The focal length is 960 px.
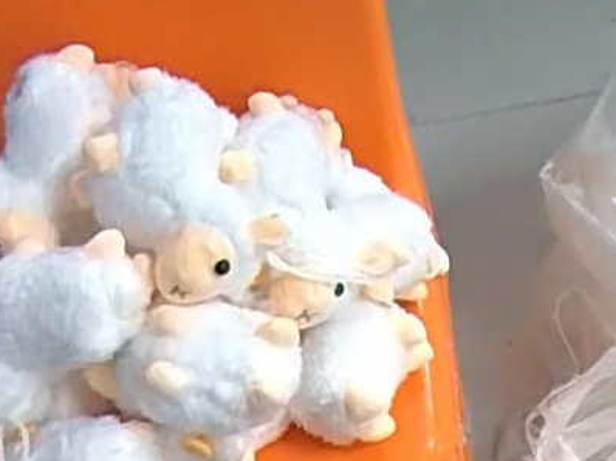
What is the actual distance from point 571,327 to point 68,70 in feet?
1.571

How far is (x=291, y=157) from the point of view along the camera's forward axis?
1.692 feet

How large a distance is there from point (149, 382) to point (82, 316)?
45mm

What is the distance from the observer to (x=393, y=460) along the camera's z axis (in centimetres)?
52.3

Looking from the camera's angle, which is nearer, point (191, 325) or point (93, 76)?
point (191, 325)

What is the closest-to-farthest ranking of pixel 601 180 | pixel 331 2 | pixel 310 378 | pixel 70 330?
pixel 70 330 → pixel 310 378 → pixel 331 2 → pixel 601 180

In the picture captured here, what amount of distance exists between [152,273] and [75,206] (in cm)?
6.2

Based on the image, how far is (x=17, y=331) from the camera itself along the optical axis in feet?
1.516

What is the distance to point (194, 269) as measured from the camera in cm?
46.5

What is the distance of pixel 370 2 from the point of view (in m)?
0.631

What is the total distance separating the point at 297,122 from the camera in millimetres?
535

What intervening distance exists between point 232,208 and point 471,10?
0.895 m

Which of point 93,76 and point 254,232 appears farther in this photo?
point 93,76

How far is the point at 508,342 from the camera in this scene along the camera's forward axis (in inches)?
37.68

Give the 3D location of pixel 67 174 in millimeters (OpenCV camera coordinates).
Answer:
(-123, -29, 498)

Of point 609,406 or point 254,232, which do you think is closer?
point 254,232

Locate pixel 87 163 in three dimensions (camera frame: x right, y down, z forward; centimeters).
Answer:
(-11.0, -3.4, 48.4)

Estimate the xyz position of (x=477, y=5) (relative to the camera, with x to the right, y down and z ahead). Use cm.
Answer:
(23.2, -30.9, 129.6)

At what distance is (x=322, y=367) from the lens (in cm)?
50.4

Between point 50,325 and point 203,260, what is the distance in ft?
0.250

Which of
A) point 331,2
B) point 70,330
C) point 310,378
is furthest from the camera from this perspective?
point 331,2

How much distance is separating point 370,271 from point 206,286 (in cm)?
9.8

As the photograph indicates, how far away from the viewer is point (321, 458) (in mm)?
532
